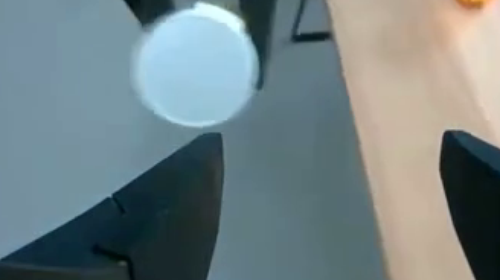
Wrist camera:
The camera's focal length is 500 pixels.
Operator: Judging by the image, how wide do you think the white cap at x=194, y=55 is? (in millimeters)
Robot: Around 27 millimeters
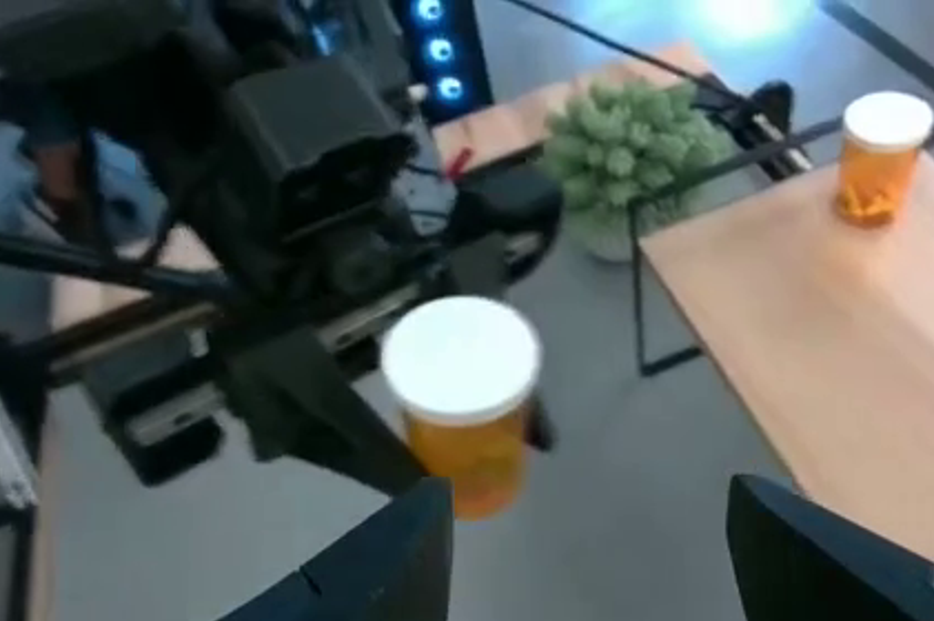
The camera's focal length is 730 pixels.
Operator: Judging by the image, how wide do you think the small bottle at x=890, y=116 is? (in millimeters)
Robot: Around 41 millimeters
